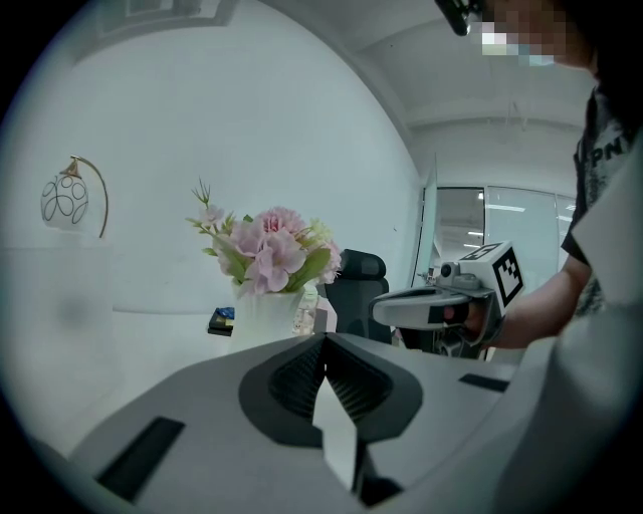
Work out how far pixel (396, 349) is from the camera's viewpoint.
It's 7.7 cm away.
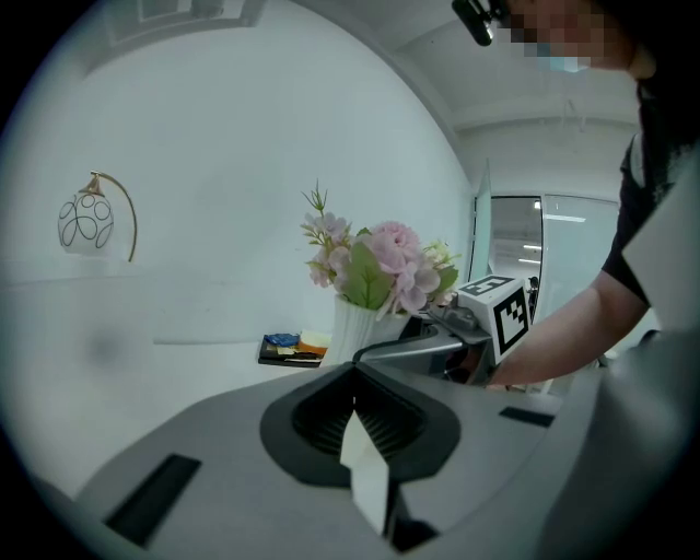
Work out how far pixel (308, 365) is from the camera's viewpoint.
It's 40.2 cm away.
